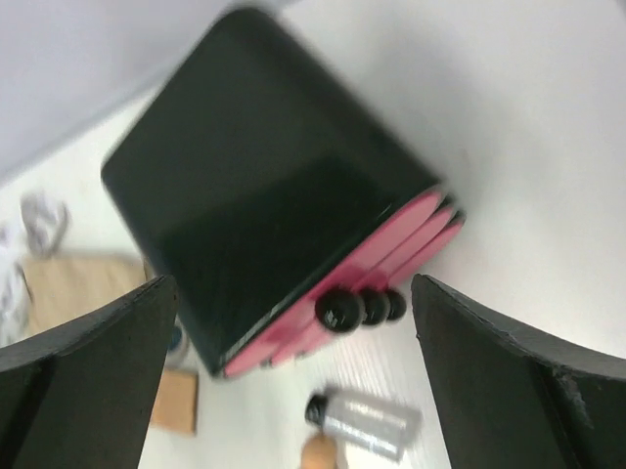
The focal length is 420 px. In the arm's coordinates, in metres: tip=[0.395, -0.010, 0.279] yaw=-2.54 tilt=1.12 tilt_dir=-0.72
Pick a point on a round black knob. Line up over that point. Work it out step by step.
Round black knob: at (338, 307)
Spot straight below the gripper: (430, 298)
Gap right in the image: about -0.025 m
Gap up in the image: about -0.007 m
Image right, in the arm's axes = (cos(yaw), sin(yaw)) = (cos(-2.54), sin(-2.54)) = (-0.824, -0.566)
Image up, in the arm's axes = (-sin(yaw), cos(yaw)) = (0.566, -0.824)
Move = gap right * image right + gap up * image up = -0.025 * (-0.824, -0.566) + (-0.007) * (0.566, -0.824) = (0.017, 0.020) m
Target = tip + move = (0.395, -0.010) + (0.017, 0.020) = (0.412, 0.010) m
Length of the move = sqrt(0.017^2 + 0.020^2) = 0.026 m
Lined up before the move (within 0.02 m)? 0.026 >= 0.02, so no
